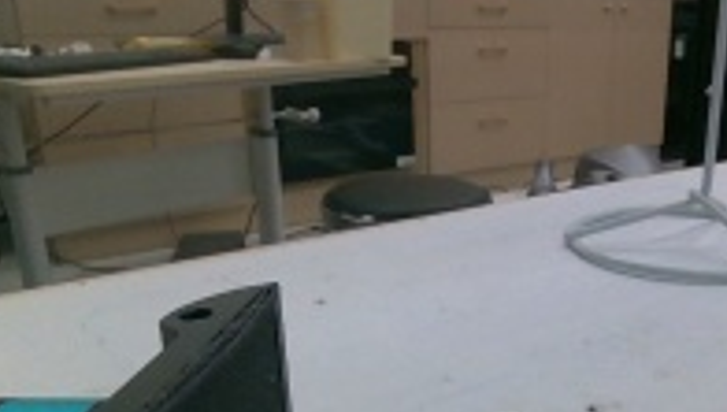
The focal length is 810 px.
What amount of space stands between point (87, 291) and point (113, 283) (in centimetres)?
1.4

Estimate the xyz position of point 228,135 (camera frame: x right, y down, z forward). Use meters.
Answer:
(-0.392, -0.206, 2.603)

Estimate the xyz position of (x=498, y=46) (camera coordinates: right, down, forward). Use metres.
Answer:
(0.519, -0.601, 3.084)

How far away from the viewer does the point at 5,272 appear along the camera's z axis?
2.548m

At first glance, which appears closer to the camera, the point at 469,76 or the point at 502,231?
the point at 502,231

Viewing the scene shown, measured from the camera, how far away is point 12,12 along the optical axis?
2.407m

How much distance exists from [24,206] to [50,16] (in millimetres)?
851

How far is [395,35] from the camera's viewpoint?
290.7 centimetres

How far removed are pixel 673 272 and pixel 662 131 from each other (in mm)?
3373

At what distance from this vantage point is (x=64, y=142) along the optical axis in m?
2.447

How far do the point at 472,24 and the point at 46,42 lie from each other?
1.392 meters

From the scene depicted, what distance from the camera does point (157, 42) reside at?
69.78 inches

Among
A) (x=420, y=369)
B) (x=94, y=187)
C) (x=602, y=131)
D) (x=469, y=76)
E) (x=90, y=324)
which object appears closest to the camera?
(x=420, y=369)

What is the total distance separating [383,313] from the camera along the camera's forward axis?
364 millimetres

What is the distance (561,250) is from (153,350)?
0.733 ft

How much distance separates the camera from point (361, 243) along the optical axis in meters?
0.471

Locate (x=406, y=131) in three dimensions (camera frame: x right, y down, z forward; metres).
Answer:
(0.169, -0.271, 3.057)

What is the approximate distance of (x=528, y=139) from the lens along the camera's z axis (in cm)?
322.8

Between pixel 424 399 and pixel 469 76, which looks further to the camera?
pixel 469 76

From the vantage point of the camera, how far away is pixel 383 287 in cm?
40.0

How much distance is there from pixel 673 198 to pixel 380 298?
0.898 ft

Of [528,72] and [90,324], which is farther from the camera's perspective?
[528,72]

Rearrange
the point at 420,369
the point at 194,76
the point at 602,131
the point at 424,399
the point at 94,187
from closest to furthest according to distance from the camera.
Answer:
the point at 424,399 < the point at 420,369 < the point at 194,76 < the point at 94,187 < the point at 602,131
